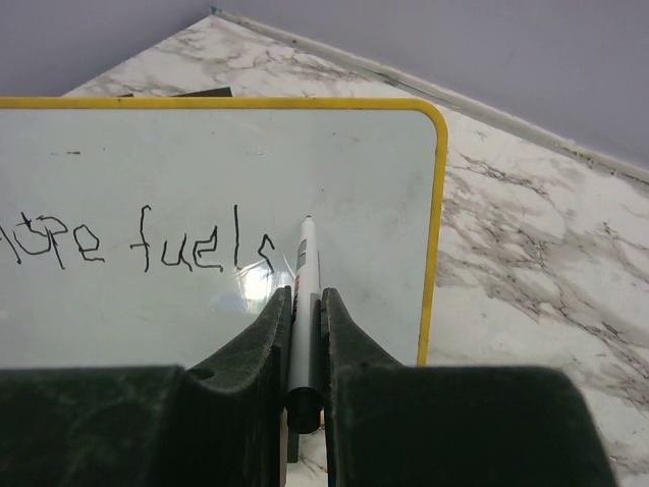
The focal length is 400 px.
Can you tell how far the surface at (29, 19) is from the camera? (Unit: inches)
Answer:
roughly 19.3in
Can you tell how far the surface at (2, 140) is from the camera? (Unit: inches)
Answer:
roughly 8.6in
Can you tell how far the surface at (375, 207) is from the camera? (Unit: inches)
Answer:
roughly 9.0in
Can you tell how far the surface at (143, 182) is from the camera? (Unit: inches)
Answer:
roughly 8.8in
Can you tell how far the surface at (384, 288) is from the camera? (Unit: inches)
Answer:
roughly 9.5in
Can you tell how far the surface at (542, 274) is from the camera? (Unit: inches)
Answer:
roughly 14.5in
